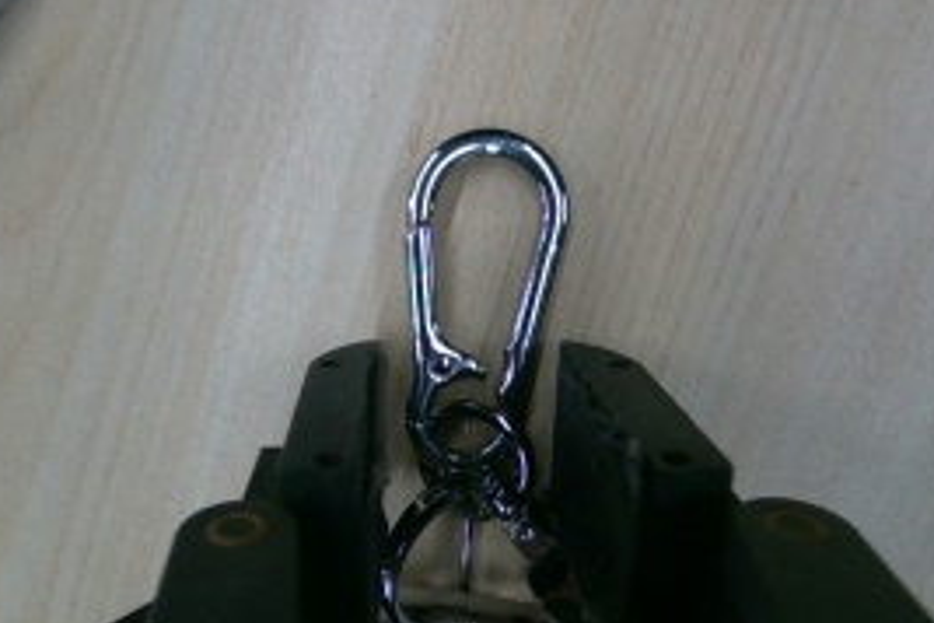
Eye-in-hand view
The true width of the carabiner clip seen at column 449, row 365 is 1.8 cm.
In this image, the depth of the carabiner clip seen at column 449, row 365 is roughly 10.2 cm.
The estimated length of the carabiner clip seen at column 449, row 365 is 4.4 cm.
